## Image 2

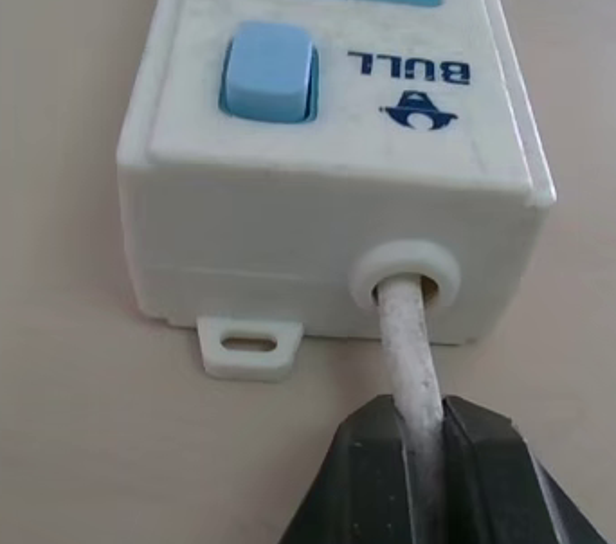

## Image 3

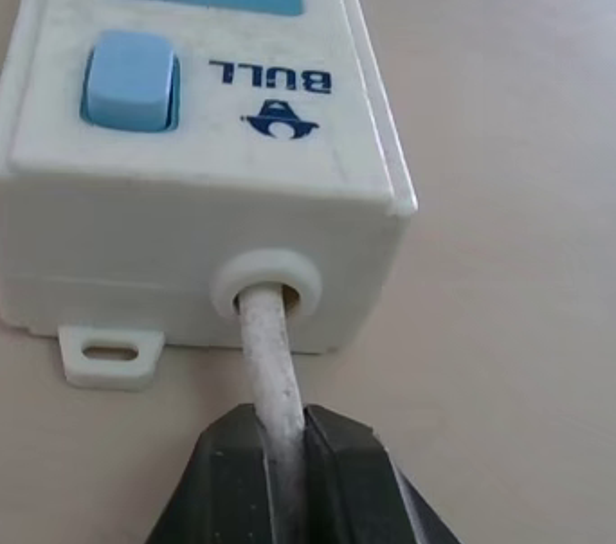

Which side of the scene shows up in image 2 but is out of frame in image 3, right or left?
Left.
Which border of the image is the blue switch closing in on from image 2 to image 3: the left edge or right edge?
Left edge.
